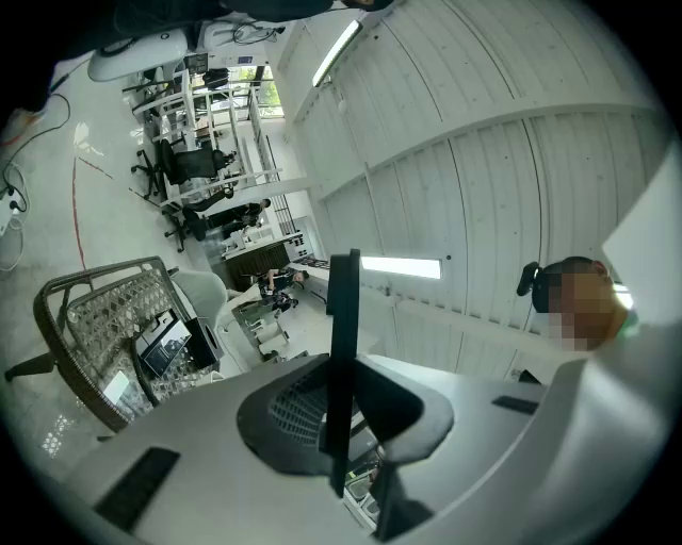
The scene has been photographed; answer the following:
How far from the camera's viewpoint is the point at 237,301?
92.94 inches

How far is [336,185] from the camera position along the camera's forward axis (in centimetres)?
255.9

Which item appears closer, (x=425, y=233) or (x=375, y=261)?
(x=425, y=233)

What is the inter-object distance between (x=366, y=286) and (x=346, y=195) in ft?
6.06

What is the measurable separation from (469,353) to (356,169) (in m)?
3.04

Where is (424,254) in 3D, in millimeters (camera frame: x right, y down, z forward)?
(1101, -262, 1929)

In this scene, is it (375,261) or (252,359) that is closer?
(375,261)

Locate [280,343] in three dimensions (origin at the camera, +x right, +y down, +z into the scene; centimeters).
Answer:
(-152.5, 177.7, 385.6)

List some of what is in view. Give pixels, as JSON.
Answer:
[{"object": "handset", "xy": [342, 308]}]

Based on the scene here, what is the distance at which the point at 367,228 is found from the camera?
2.66m

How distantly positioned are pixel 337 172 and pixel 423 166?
66.90 inches

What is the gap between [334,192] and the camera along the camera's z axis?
2753 mm

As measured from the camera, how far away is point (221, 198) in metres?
2.08

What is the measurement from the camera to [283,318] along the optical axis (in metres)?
5.37

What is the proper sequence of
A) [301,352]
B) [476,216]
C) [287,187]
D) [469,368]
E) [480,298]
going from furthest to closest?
[301,352] > [287,187] > [469,368] > [480,298] > [476,216]

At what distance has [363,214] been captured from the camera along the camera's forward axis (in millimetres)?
2582

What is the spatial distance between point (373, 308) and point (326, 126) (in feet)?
12.31

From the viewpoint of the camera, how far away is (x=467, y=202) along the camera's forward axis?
4.156ft
